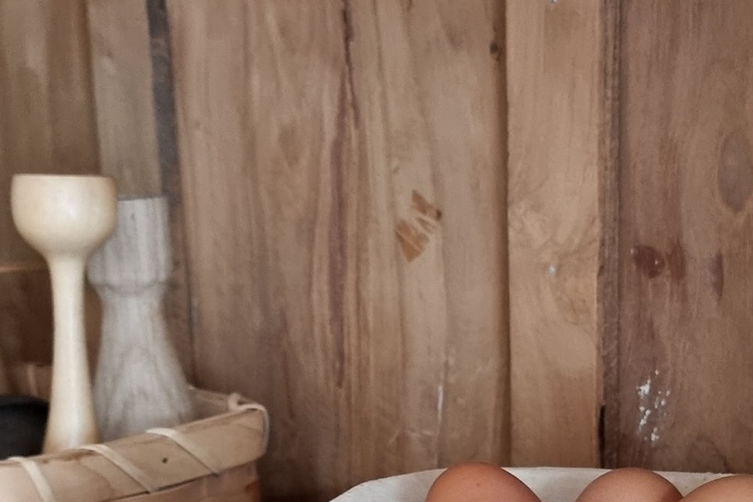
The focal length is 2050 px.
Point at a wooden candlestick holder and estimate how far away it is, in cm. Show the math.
Pixel: (66, 254)
Opposite edges: (63, 175), (73, 447)
Apparent size = √((73 − 63)² + (447 − 175)²) = 272 px
Real size ≈ 10.8 cm
Depth = focal length × real size ÷ apparent size = 2050 × 10.8 ÷ 272 = 81.4 cm
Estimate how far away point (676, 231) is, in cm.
77.7
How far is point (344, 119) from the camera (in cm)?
86.9
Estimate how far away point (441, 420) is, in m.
0.870
